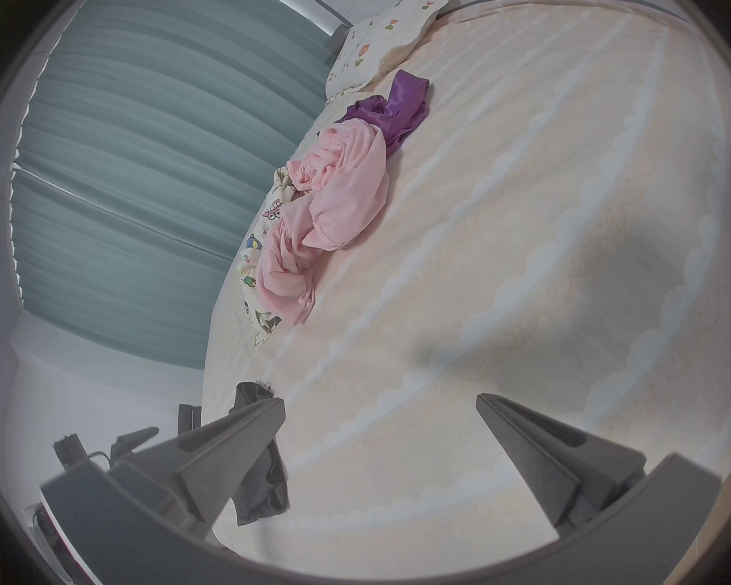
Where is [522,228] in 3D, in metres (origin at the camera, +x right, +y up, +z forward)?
(0.101, 0.042, 0.114)

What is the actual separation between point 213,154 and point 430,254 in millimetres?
1599

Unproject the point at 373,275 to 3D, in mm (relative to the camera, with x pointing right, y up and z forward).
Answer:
(8, 17, 206)

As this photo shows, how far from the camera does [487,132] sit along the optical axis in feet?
0.500

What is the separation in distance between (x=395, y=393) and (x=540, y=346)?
4.04 inches

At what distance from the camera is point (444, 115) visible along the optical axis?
0.203m

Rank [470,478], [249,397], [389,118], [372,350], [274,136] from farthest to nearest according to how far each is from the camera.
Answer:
[274,136] > [249,397] > [389,118] > [372,350] > [470,478]

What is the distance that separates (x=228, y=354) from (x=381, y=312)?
0.624m

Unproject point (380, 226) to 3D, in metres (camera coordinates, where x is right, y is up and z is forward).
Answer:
(0.016, 0.071, 0.221)

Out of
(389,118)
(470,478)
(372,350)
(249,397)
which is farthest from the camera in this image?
(249,397)

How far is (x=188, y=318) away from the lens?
66.66 inches

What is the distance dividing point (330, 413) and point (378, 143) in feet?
0.975

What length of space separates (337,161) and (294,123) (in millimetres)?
1363

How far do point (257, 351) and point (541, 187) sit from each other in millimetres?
472

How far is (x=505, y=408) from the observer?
0.216 feet

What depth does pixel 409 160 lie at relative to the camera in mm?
224

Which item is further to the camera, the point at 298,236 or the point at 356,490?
the point at 298,236

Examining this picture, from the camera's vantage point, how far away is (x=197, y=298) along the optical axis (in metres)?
1.614

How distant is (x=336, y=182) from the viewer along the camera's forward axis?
0.685 feet

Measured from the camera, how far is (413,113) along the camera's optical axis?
226 mm

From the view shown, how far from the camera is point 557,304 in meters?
0.089

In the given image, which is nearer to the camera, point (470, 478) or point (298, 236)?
point (470, 478)
